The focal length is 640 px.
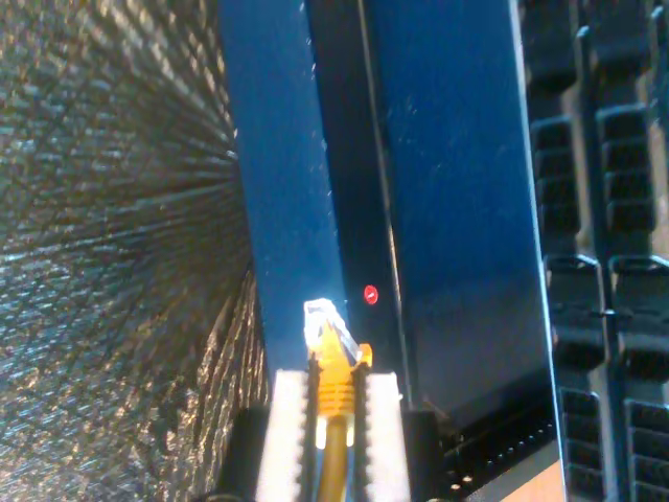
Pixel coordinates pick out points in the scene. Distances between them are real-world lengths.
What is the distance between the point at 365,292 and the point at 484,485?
0.147m

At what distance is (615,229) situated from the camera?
240 millimetres

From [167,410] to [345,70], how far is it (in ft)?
0.660

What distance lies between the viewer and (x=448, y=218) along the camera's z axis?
0.431 m

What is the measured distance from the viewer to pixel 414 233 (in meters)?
0.409

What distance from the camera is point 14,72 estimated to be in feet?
0.731

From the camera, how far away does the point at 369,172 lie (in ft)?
1.146

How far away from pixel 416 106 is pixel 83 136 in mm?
224

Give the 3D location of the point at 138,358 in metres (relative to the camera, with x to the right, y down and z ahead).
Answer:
(-0.080, 0.043, 0.253)

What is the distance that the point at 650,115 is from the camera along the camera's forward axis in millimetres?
224

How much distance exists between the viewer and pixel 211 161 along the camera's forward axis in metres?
0.278

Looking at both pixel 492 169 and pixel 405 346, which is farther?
pixel 492 169

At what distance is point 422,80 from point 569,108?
0.173 meters

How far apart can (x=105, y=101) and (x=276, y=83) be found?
119 mm

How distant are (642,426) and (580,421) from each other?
0.026m

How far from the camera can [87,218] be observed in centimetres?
24.1

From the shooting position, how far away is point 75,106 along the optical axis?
0.237 meters

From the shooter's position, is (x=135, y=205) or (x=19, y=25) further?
(x=135, y=205)

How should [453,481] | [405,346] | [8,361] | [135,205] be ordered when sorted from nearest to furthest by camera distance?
1. [8,361]
2. [135,205]
3. [405,346]
4. [453,481]

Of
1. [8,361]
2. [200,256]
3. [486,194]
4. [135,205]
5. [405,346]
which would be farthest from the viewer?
[486,194]

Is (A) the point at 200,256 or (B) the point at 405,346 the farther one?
(B) the point at 405,346

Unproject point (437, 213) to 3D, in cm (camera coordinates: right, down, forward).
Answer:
(6.3, -2.3, 42.3)

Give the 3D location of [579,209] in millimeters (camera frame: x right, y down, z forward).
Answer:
(92, -15, 249)
